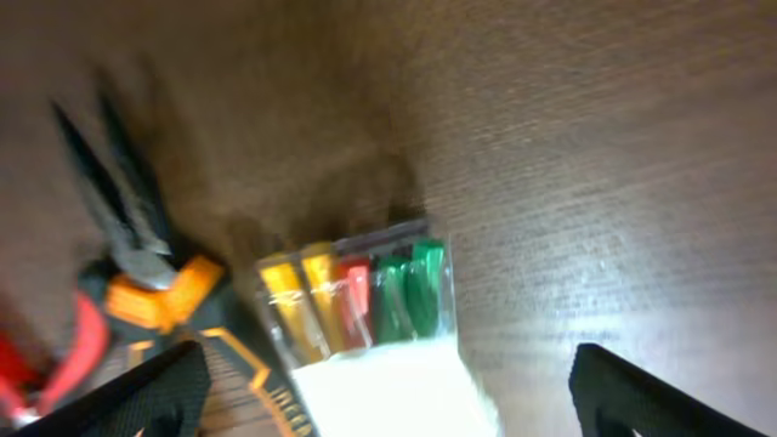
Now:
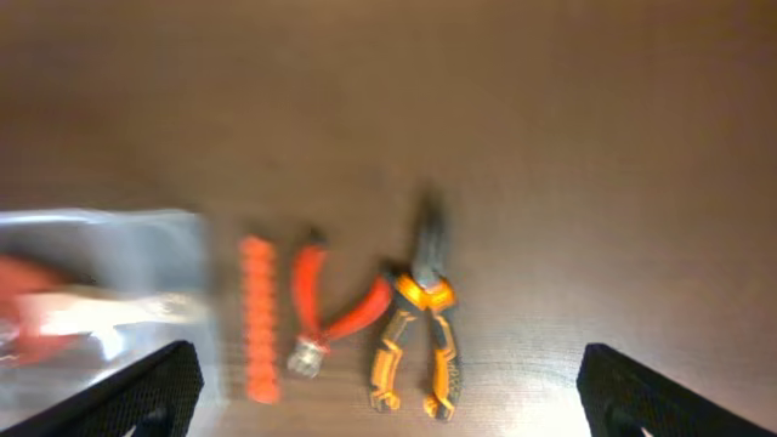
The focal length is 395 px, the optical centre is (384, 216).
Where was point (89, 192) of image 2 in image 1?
out of view
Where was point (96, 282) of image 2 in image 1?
out of view
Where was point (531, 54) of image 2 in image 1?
out of view
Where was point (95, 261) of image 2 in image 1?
out of view
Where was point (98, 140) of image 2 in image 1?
out of view
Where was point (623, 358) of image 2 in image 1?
on the gripper
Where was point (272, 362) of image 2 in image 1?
out of view
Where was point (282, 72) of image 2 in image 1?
out of view
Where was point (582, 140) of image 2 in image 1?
out of view
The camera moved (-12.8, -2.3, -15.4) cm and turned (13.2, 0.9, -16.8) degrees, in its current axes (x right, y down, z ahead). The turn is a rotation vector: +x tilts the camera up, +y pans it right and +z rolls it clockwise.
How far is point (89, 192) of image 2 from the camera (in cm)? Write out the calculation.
Match in image 1: out of view, so can't triangulate
Estimated depth ≈ 30.9 cm
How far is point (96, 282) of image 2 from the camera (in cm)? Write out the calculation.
Match in image 1: out of view, so can't triangulate
Estimated depth ≈ 31.6 cm
